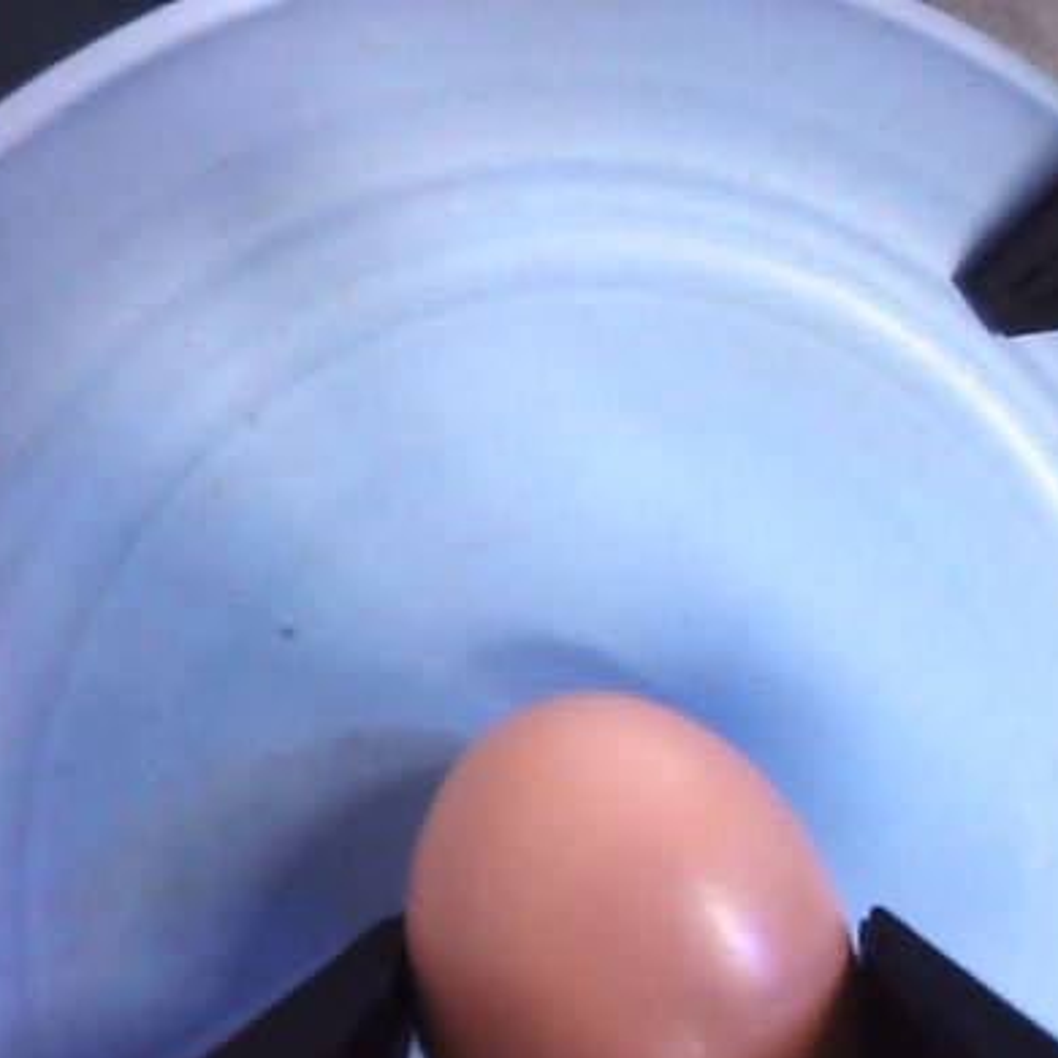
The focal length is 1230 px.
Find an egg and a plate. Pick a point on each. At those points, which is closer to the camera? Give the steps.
Egg: at (628, 929), depth ~ 10.5 cm
Plate: at (337, 381), depth ~ 13.8 cm
Comparison: 10.5 < 13.8
Closer: egg
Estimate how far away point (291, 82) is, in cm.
12.0
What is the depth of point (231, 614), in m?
0.136
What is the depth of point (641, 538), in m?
0.153
